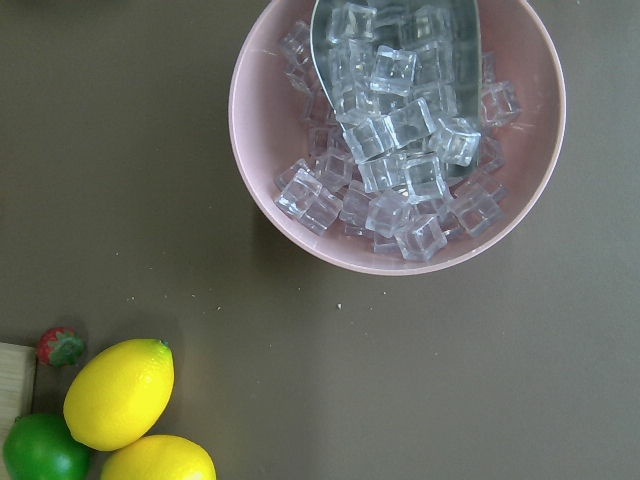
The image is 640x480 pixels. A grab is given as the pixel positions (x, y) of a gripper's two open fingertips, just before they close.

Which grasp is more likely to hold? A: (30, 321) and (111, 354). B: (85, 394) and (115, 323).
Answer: A

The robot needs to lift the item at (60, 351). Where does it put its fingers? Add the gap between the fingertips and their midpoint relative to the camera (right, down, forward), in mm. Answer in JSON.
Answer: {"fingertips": [[59, 312], [78, 376]], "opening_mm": 55, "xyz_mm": [-208, 87, 380]}

